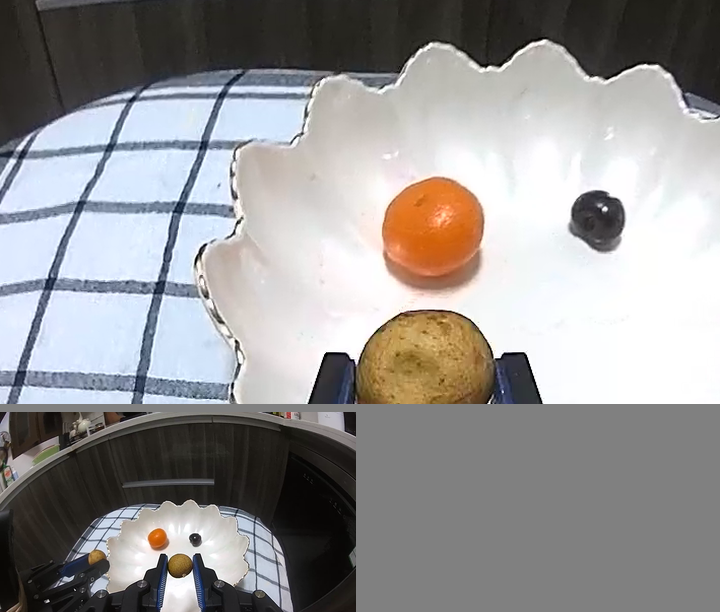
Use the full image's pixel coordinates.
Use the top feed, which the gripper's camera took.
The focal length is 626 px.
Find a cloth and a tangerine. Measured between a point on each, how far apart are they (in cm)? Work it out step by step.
Cloth: pixel (46, 335), depth ≈ 24.6 cm
Tangerine: pixel (432, 228), depth ≈ 26.7 cm
Difference in the image plane ≈ 18.4 cm
Depth difference = 26.7 - 24.6 = 2.1 cm
Total distance = √(difference in the image plane² + depth difference²) = √(18.4² + 2.1²) = 18.5 cm
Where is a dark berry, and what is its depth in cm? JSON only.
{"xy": [596, 218], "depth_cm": 29.7}
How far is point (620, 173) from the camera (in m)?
0.325
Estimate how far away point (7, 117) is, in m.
0.751
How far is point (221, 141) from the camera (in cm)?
35.3
